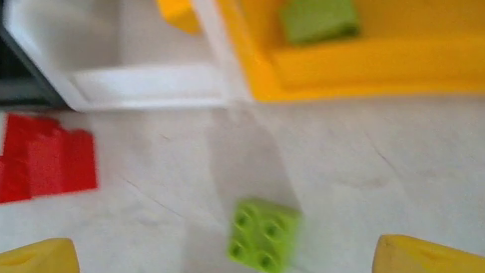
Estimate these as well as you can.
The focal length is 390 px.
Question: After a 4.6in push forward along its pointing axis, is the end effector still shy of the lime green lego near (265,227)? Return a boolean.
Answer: false

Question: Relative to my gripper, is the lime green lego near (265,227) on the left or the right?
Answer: Confirmed: right.

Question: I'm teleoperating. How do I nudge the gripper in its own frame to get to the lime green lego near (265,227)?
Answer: Go 0.9in to the right, 2.6in down and 3.2in forward.

